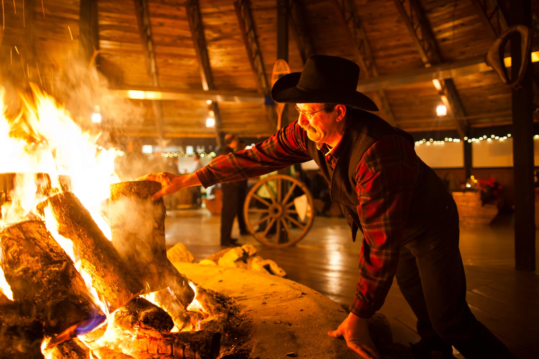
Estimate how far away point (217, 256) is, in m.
3.178
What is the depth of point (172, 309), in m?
1.684
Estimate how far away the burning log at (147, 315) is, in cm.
144.5
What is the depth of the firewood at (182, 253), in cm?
323.8
